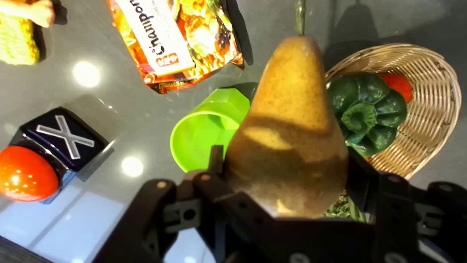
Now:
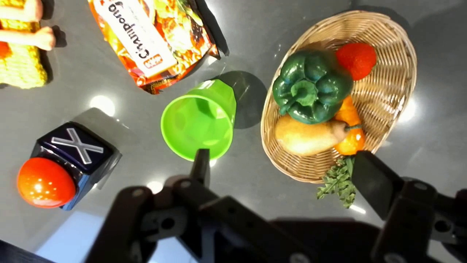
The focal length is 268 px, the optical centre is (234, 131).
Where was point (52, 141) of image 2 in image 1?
[38, 129]
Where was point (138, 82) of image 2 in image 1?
[146, 80]
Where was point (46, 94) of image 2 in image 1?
[35, 74]
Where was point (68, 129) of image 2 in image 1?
[56, 116]
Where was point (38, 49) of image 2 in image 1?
[32, 23]
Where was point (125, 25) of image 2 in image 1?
[142, 15]
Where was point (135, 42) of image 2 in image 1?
[150, 36]
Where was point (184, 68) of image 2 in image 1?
[202, 73]
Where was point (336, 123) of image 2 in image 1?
hidden
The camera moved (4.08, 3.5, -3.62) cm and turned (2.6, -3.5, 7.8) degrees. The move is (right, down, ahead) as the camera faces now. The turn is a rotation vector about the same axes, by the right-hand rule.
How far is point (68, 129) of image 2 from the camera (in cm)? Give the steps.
In image 1: (56, 116)
Lens distortion: small
Corrected for the turn = (56, 116) rotated by (-2.6, 3.5, -7.8) degrees = (79, 151)
Parallax in y = 151 − 129 = 22 px
Pixels from centre = 151 − 131 = 20 px
Depth = (focal length × move down − pixels from centre × move ahead) / parallax = (268 × 3.5 − 20 × (-3.62)) / 22 = (938 − (-72.4)) / 22 = 1010.4 / 22 = 45.9 cm
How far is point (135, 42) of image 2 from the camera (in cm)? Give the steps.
In image 1: (150, 36)
Lens distortion: small
Corrected for the turn = (150, 36) rotated by (-2.6, 3.5, -7.8) degrees = (158, 62)
Parallax in x = 158 − 135 = 23 px
Pixels from centre = 158 − 234 = -76 px
Depth = (focal length × move right − pixels from centre × move ahead) / parallax = (268 × 4.08 − (-76) × (-3.62)) / 23 = (1093.44 − 275.12) / 23 = 818.32 / 23 = 35.6 cm
